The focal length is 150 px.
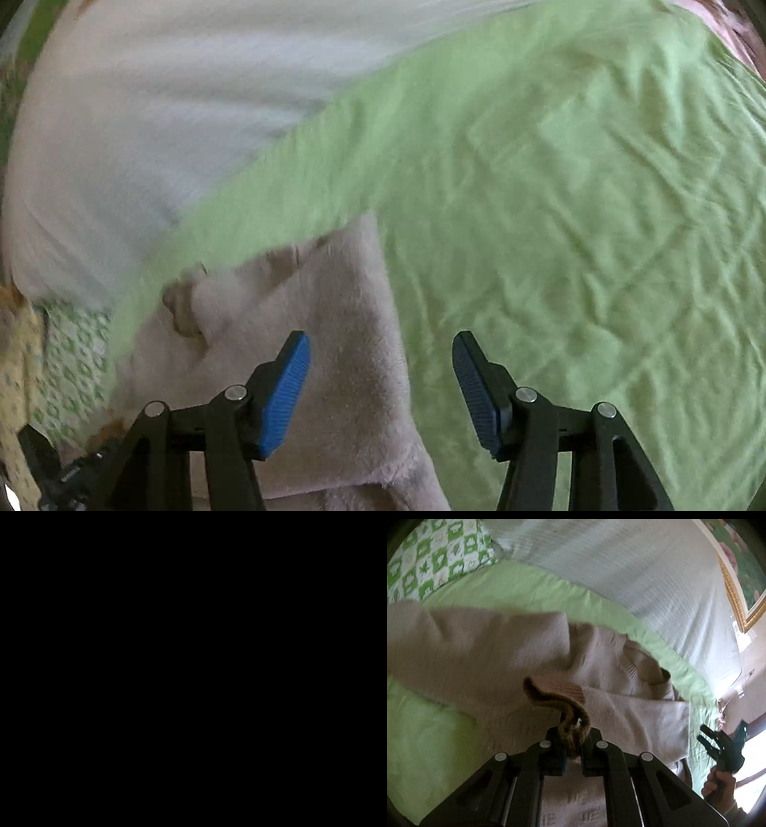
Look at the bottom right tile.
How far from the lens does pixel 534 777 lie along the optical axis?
5.4 cm

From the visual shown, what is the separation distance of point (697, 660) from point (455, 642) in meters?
0.64

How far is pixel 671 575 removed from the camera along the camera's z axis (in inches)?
7.07

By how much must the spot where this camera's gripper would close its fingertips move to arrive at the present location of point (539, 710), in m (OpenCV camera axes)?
(-0.036, -0.002, 0.014)

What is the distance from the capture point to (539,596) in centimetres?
20.3

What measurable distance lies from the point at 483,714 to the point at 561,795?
0.12m

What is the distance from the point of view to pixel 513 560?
7.91 inches

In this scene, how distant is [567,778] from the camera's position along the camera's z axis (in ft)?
0.42

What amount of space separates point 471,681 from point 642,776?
0.16 m

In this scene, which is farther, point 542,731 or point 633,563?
point 633,563

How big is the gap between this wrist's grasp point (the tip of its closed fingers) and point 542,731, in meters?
0.04

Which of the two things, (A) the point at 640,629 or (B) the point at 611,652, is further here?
(A) the point at 640,629

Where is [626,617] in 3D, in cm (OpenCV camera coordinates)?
(11.4, -13.3, 28.4)

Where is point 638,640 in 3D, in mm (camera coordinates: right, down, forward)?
(139, -84, 290)

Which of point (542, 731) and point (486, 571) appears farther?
point (486, 571)

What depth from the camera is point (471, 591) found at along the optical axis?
15.3 cm

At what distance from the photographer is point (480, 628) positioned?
0.480 feet

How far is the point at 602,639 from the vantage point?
0.726 ft

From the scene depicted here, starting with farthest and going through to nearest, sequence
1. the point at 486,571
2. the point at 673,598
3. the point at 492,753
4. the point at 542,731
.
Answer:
the point at 673,598 → the point at 486,571 → the point at 542,731 → the point at 492,753

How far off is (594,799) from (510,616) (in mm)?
249

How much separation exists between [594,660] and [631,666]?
0.08m

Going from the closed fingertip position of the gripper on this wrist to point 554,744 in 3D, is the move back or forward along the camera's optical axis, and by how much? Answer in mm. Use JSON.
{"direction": "back", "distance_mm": 48}

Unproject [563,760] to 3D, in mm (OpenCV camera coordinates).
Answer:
(-6, 45, 71)

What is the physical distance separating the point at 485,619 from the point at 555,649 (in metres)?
0.10

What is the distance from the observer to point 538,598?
0.658 feet

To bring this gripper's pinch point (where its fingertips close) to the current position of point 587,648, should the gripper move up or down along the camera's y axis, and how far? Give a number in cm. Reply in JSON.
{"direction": "up", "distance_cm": 7.4}

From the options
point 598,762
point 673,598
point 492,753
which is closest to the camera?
point 598,762
